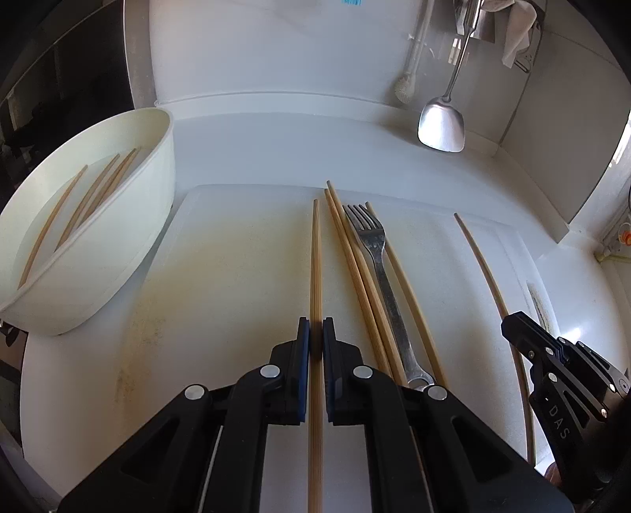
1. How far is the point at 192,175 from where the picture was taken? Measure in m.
Roughly 0.232 m
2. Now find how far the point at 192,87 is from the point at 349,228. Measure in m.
Roughly 0.404 m
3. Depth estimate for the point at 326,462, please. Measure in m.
Roughly 0.095 m
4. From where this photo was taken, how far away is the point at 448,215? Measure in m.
Roughly 0.225 m
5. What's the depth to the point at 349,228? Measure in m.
Roughly 0.180 m
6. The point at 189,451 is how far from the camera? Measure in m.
Roughly 0.041 m
